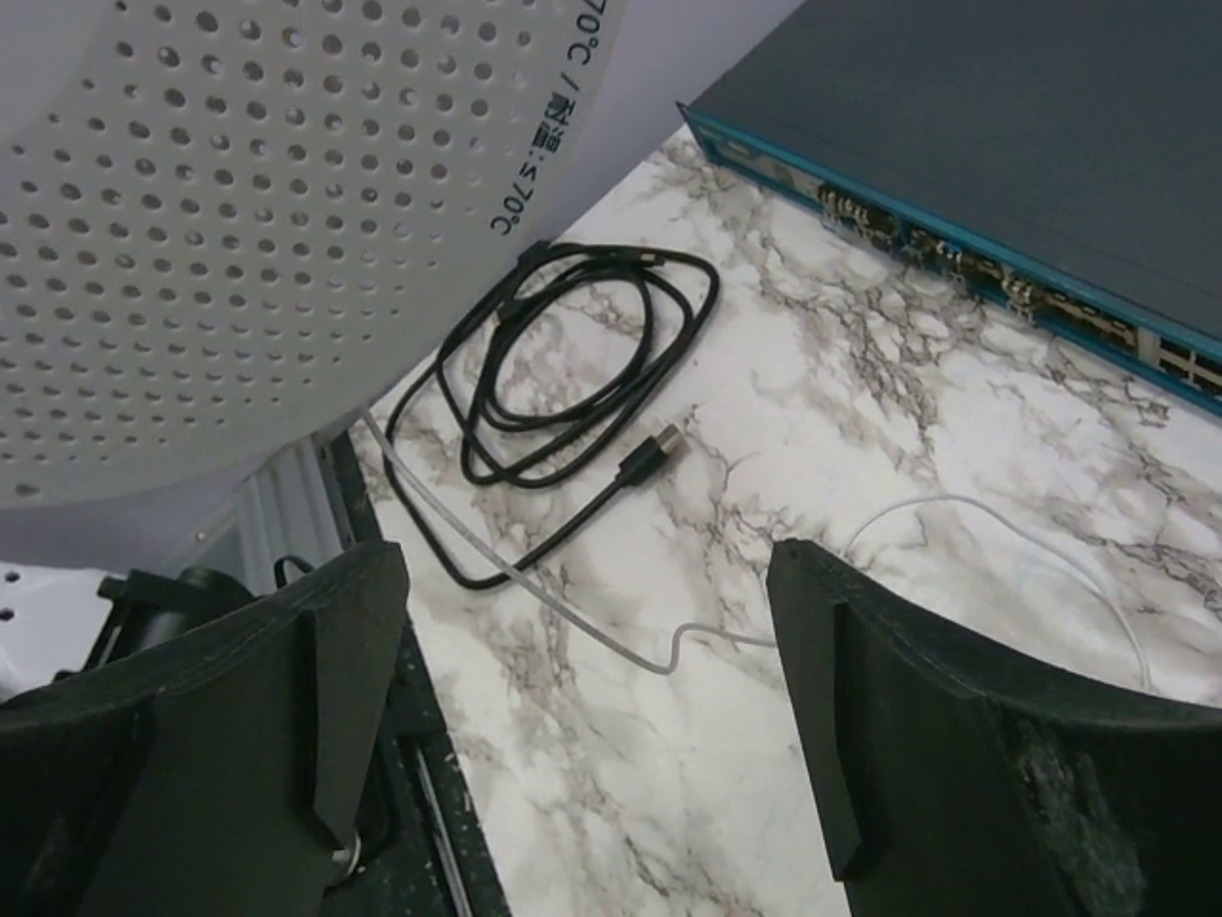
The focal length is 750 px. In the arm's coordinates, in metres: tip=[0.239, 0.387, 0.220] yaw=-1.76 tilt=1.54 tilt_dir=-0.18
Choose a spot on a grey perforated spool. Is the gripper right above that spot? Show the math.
Grey perforated spool: at (260, 199)
Where the gripper would land: (860, 797)
Gap right in the picture ≈ 0.001 m
Gap up in the picture ≈ 0.011 m
Picture right, in the arm's axes = (cos(yaw), sin(yaw)) = (cos(-1.76), sin(-1.76)) = (-0.188, -0.982)
Picture up, in the arm's axes = (-sin(yaw), cos(yaw)) = (0.982, -0.188)
Move = gap right · picture right + gap up · picture up = 0.001 · (-0.188, -0.982) + 0.011 · (0.982, -0.188) = (0.011, -0.003) m
Goal = tip + move = (0.239, 0.387) + (0.011, -0.003) = (0.250, 0.384) m
Length of the move = √(0.011² + (-0.003)²) = 0.011 m
Lined up (within 0.02 m)? 0.011 < 0.02, so yes
